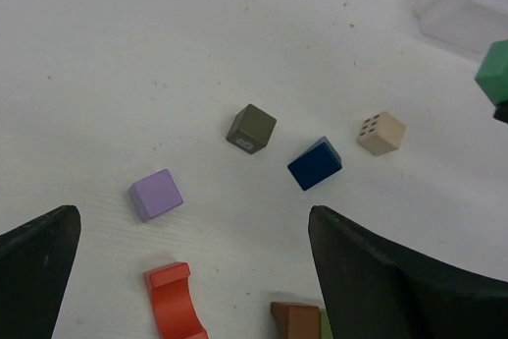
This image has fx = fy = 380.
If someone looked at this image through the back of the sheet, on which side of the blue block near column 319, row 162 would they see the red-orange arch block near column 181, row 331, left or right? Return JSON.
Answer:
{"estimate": "right"}
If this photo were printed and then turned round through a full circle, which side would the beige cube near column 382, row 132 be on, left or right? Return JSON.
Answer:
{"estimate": "right"}
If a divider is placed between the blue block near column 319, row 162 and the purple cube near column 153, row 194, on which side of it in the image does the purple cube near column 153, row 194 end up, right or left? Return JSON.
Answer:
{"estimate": "left"}
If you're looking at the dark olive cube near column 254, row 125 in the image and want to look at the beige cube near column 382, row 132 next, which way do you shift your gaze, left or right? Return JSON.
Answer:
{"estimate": "right"}
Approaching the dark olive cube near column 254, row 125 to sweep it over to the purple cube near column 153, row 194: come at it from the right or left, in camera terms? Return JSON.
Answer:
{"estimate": "right"}
